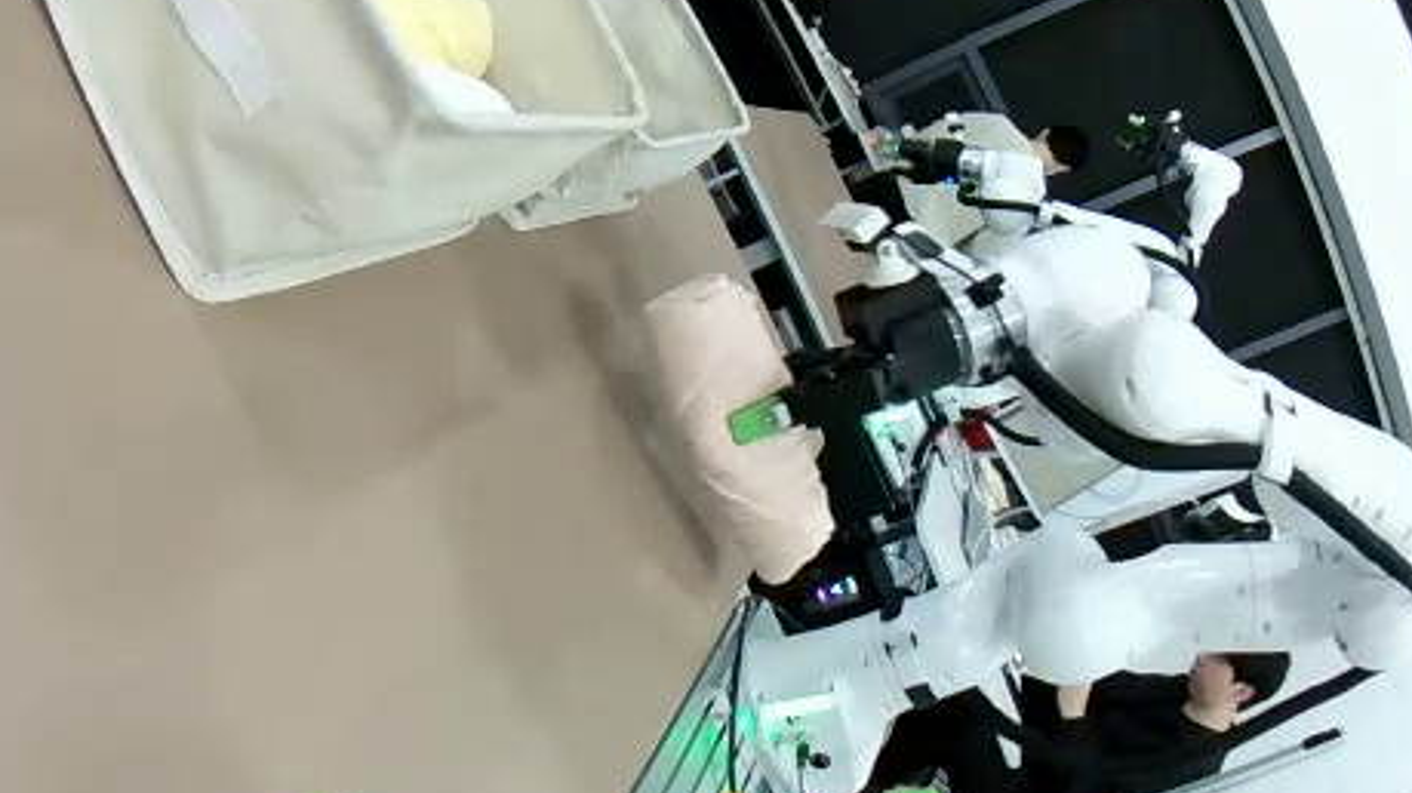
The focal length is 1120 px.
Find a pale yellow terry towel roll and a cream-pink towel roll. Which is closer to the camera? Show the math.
Pale yellow terry towel roll: at (441, 26), depth ≈ 57.5 cm
Cream-pink towel roll: at (721, 364), depth ≈ 74.6 cm
Depths: 57.5 < 74.6
Closer: pale yellow terry towel roll
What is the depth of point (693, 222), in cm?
110.5
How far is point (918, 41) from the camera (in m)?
4.372
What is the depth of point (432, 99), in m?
0.369
